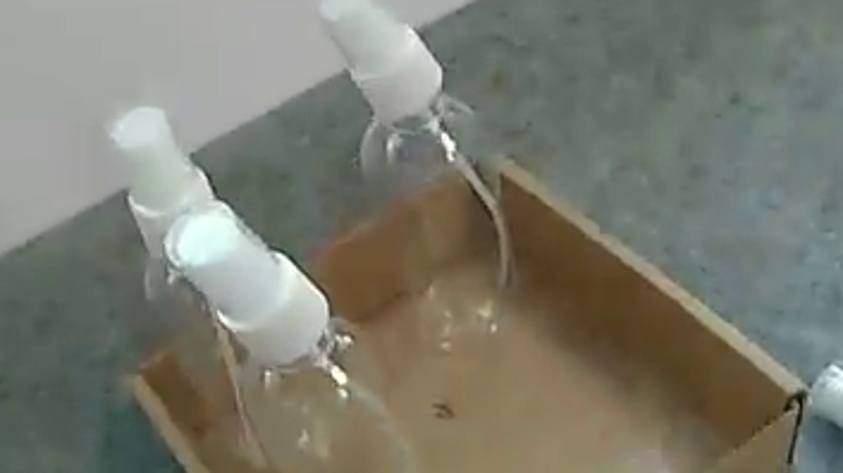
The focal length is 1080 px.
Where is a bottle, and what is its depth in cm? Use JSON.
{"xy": [421, 142], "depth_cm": 32.3}
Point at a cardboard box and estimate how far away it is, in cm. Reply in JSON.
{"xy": [612, 381], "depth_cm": 36.7}
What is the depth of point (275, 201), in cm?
45.8
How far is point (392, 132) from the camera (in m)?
0.320
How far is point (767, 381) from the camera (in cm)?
30.7
